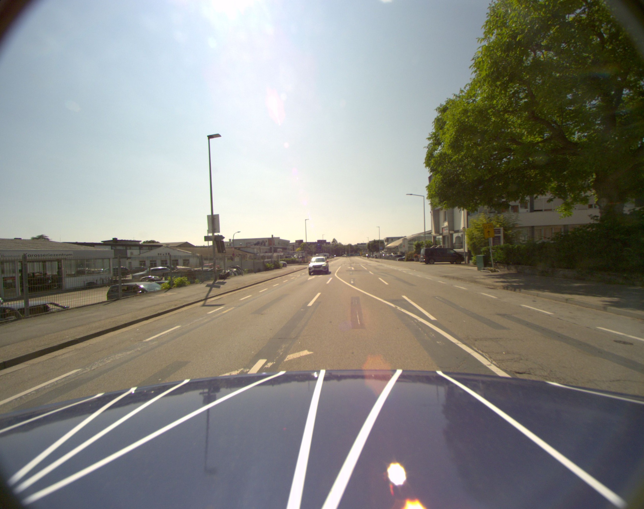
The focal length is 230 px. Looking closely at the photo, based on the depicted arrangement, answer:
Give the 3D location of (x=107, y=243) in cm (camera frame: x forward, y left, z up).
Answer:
(5919, 5649, 348)

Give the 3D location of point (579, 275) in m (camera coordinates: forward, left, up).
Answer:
(9.07, -10.28, -0.75)

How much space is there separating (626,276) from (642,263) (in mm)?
575

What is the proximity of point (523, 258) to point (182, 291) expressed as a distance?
58.5 feet

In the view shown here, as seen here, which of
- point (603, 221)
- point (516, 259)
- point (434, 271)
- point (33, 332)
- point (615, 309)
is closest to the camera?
point (33, 332)

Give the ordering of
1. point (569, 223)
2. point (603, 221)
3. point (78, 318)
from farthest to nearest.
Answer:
point (569, 223), point (603, 221), point (78, 318)

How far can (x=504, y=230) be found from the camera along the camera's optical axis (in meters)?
23.2

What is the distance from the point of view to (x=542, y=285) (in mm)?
9459

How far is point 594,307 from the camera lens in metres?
6.05

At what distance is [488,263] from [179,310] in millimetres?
17173

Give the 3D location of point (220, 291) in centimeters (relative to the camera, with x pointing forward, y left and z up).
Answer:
(1145, 521, -173)

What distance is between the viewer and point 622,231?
7796 millimetres

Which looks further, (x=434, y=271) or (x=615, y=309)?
(x=434, y=271)

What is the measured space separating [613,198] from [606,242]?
1.82 meters

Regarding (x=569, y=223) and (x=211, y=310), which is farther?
(x=569, y=223)

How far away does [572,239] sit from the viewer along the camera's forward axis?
9634 millimetres

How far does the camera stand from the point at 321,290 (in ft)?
34.3

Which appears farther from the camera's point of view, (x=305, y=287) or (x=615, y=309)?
(x=305, y=287)

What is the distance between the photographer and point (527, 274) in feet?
38.8

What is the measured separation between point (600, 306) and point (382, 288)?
6504 mm

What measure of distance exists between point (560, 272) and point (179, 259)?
62781mm

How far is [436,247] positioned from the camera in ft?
122

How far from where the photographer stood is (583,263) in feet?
29.4
